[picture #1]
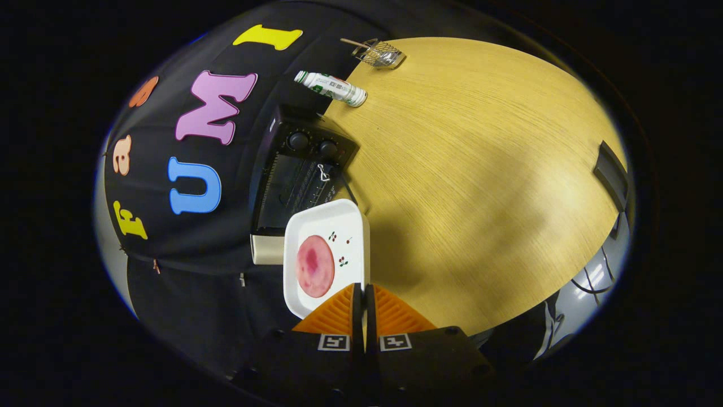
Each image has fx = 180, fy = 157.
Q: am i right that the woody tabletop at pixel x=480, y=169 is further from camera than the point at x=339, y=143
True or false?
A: false
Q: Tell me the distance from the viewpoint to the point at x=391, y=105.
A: I'd estimate 13.0 in.
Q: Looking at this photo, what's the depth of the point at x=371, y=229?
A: Its depth is about 13.9 in.
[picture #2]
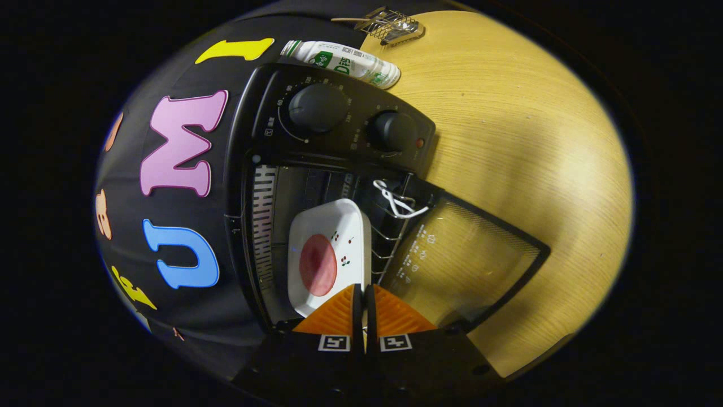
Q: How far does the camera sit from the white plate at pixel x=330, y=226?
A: About 8.1 in.
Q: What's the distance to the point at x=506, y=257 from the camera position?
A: I'd say 5.1 in.
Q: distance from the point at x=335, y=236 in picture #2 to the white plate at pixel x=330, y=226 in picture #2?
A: My estimate is 0.6 in.
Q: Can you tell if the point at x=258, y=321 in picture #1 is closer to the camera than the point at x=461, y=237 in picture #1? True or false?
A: false
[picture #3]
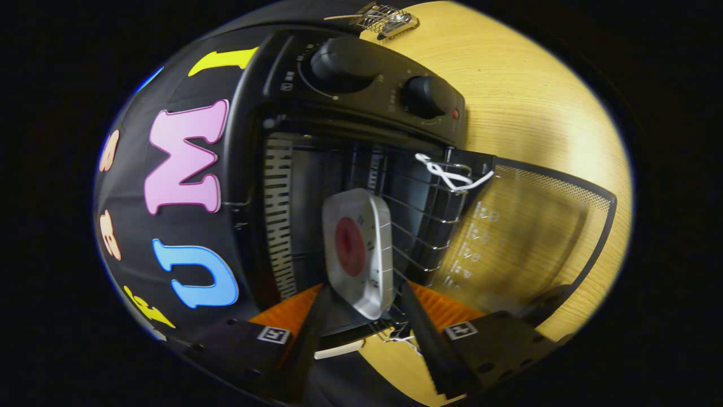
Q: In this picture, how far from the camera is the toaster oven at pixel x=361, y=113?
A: Roughly 3.4 in.
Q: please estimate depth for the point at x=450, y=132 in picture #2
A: The camera is 6.9 in from the point at x=450, y=132 in picture #2.
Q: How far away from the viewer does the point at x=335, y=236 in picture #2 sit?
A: That's 7.8 in.
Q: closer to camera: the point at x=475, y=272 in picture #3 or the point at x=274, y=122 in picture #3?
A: The point at x=274, y=122 in picture #3 is closest.
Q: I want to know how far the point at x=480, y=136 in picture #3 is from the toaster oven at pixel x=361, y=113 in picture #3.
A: It comes to 5.3 in.
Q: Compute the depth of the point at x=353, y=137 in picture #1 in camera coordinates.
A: 16.8 in or so.
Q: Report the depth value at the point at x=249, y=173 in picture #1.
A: Somewhere near 27.5 in.
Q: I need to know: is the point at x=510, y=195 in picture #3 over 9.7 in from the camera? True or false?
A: false
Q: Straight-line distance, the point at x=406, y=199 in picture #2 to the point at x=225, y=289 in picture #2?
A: That's roughly 30.9 in.
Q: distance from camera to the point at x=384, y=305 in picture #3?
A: Looks like 6.0 in.
